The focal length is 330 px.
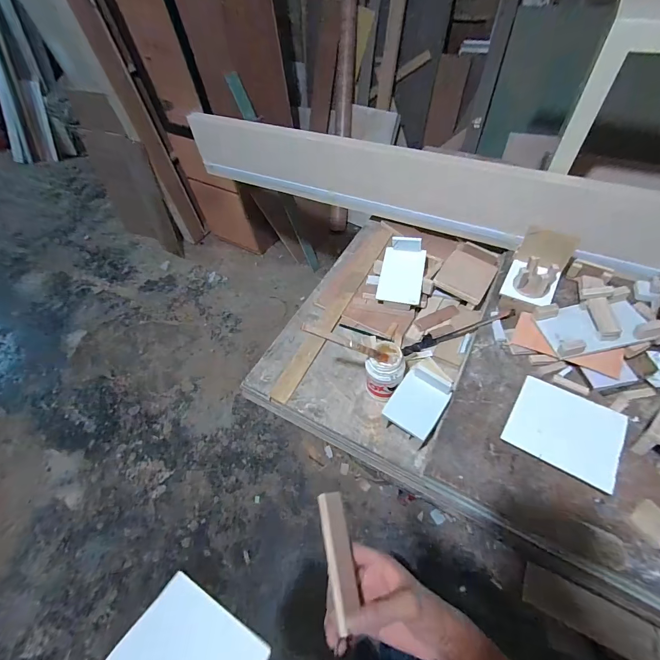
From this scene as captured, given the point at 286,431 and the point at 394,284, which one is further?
the point at 286,431

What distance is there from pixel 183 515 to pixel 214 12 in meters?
2.07

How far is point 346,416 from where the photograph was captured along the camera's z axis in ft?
2.32

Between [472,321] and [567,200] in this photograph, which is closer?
[472,321]

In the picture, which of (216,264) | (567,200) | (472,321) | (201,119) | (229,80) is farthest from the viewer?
(216,264)

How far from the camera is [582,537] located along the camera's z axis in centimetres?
51.0

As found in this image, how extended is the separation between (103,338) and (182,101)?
4.469 ft

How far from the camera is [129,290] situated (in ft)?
6.95

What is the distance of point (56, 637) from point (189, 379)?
1042 mm

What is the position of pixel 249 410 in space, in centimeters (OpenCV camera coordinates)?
(-38.3, 38.6, 159.4)

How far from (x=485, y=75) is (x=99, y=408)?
278.1 cm

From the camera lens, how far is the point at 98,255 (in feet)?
7.76

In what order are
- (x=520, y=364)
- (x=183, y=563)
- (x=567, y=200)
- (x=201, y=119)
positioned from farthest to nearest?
(x=183, y=563), (x=201, y=119), (x=567, y=200), (x=520, y=364)

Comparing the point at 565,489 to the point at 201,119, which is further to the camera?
the point at 201,119

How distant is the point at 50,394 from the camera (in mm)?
1766

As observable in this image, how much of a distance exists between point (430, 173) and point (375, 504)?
1.24 meters

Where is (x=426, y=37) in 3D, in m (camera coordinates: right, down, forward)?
(0.569, -1.713, 1.957)

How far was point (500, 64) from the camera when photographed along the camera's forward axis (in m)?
1.83

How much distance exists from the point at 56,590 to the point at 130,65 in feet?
7.54

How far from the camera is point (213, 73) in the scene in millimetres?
1486

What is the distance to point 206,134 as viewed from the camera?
1156 mm

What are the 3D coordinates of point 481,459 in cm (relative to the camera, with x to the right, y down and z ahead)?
(26.7, 22.9, 58.3)

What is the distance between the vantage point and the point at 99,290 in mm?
2134
